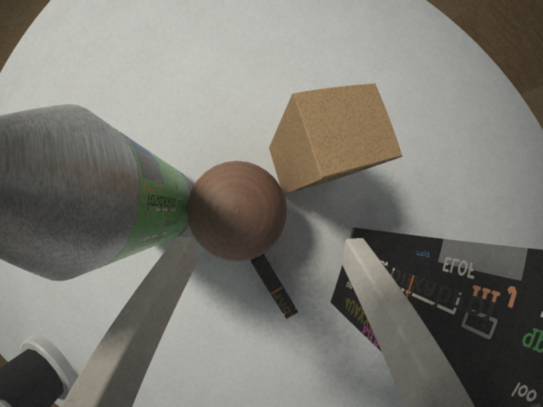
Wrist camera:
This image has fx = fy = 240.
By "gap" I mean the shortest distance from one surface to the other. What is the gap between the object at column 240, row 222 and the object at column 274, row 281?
0.6 centimeters
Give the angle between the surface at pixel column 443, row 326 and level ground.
90 deg
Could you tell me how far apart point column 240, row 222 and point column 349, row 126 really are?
7.3 centimeters
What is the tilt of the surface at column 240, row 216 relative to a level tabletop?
9 deg
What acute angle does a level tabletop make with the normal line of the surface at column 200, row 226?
48 deg
